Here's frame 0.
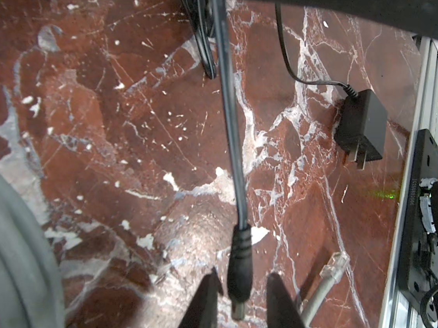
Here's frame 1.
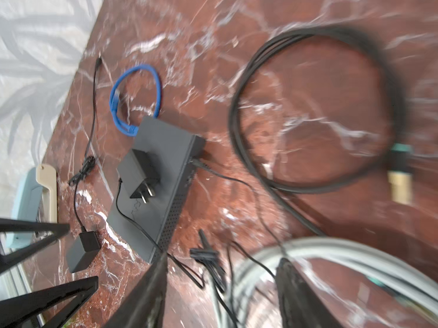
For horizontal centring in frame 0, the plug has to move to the left.
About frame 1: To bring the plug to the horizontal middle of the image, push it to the right.
